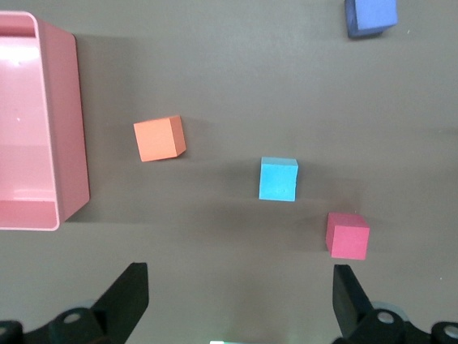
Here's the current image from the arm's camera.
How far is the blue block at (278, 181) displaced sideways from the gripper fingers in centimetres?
Right by 3.6 cm

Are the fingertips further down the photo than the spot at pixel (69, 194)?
Yes

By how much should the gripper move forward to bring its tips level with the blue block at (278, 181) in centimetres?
Roughly 34.4 cm

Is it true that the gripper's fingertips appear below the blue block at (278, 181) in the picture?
Yes

